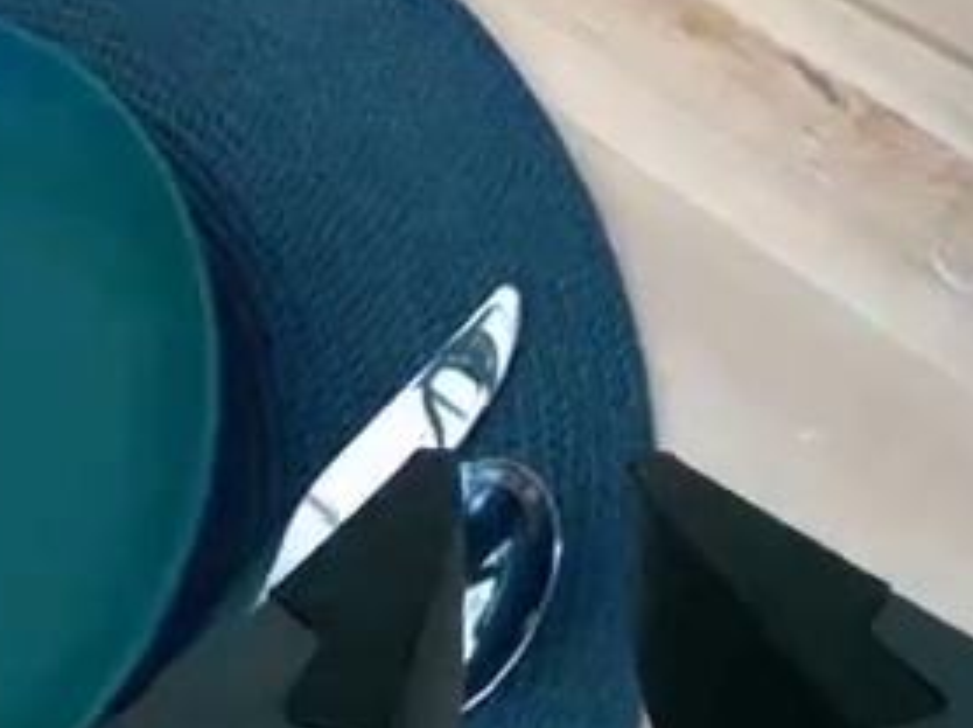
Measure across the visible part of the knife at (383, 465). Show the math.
True size ≈ 8.6 cm
Edge pixels: (259, 596), (520, 322)
Apparent size = √((520 − 259)² + (596 − 322)²) = 378 px
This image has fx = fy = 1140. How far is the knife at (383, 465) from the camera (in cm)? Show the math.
Distance from the camera = focal length × true size ÷ apparent size = 1140 × 8.6 ÷ 378 = 25.9 cm
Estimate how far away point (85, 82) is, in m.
0.269
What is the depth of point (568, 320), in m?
0.259
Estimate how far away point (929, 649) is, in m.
0.067
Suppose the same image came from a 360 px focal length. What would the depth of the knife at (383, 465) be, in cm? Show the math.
Distance from the camera = focal length × true size ÷ apparent size = 360 × 8.6 ÷ 378 = 8.2 cm
